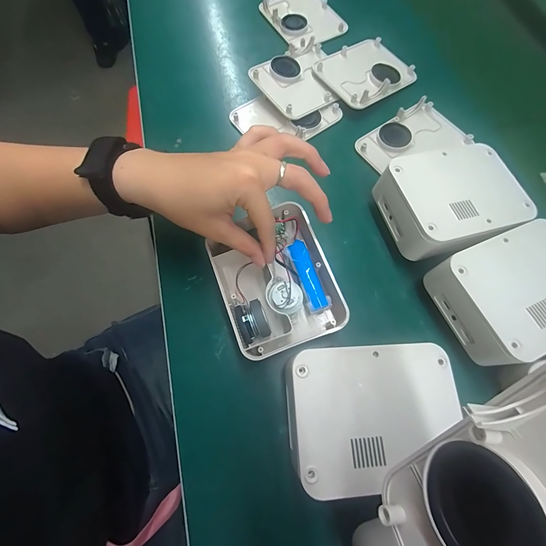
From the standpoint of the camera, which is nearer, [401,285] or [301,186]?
[301,186]

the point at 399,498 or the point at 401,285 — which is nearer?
the point at 399,498

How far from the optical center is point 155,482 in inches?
13.11

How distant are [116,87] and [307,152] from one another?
5.895 feet

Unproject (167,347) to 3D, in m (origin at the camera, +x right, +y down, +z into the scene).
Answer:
(-0.103, 0.074, 0.285)

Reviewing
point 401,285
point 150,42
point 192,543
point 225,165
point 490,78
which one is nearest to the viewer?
point 225,165

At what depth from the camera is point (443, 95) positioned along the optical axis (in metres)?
0.567

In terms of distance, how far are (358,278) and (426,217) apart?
8.7 centimetres

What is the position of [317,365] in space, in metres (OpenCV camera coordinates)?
(0.034, 0.070, 0.220)

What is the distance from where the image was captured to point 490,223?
0.266m

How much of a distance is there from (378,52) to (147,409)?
0.582 meters

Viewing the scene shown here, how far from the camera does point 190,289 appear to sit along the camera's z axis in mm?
307

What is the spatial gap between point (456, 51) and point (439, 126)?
30.8cm

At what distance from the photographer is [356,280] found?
0.307 metres

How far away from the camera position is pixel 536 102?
47.1cm

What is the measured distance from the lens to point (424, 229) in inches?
10.19

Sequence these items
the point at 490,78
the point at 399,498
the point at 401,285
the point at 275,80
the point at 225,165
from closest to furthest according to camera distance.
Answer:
1. the point at 399,498
2. the point at 225,165
3. the point at 401,285
4. the point at 275,80
5. the point at 490,78

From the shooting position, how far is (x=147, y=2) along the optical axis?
1.614 feet

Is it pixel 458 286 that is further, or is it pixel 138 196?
pixel 458 286

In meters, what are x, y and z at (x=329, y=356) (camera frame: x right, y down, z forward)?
(0.044, 0.065, 0.223)

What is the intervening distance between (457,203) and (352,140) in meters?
0.159

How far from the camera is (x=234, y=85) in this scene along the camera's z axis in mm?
402
